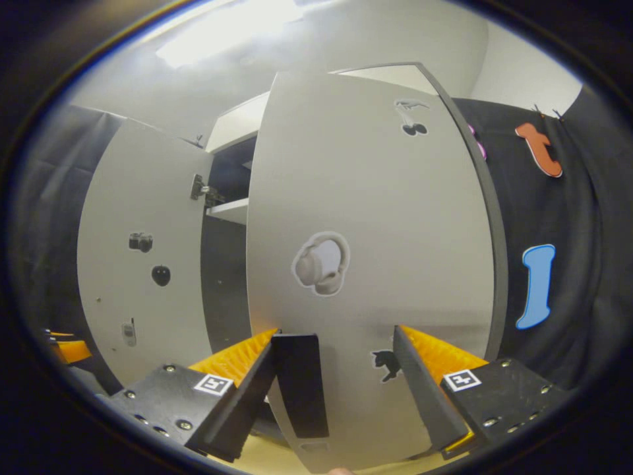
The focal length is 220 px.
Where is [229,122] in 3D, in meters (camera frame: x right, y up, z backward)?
(-0.225, 0.326, -0.429)

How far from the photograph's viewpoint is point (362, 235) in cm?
18.5

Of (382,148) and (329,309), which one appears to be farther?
(382,148)

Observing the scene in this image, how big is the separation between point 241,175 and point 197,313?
409mm

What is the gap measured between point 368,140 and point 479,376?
0.244 m

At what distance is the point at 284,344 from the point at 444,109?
1.298 ft

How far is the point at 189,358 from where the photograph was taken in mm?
292

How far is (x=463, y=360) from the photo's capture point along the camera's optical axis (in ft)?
0.249

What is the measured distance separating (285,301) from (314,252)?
0.054 meters

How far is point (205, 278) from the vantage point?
0.396m

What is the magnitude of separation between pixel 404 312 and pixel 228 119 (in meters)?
0.594

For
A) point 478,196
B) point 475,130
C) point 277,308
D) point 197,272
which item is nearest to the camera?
point 277,308

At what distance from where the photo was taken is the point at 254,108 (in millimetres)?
403

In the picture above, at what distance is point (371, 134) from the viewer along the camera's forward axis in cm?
20.6

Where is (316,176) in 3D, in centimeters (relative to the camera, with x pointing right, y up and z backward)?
(0.0, 6.5, -19.1)

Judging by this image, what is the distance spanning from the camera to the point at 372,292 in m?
0.177

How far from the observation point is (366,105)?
21.5cm

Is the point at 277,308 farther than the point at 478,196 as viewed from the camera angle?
No

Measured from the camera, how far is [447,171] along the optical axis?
204 millimetres

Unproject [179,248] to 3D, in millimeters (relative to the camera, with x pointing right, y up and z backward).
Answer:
(-264, -22, -347)

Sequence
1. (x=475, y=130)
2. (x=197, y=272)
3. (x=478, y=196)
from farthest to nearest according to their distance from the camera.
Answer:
(x=475, y=130) → (x=197, y=272) → (x=478, y=196)

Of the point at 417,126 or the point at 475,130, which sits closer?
the point at 417,126

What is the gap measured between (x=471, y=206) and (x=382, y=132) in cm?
14.3
